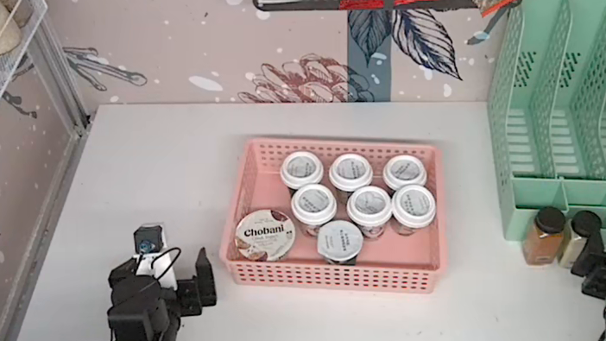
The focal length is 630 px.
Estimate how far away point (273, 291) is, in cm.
97.7
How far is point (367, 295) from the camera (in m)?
0.980
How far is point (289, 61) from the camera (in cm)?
120.6
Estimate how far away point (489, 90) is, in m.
1.238
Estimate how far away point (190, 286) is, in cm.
84.1
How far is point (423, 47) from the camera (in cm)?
119.1
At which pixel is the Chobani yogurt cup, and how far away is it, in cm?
(265, 235), 99.4 cm
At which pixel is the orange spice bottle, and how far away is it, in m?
(537, 249), 0.977 m
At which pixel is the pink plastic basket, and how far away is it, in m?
(312, 213), 0.993 m
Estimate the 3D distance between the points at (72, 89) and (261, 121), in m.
0.367
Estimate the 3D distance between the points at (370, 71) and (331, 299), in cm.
47.1
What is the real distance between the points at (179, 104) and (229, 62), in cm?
15.1
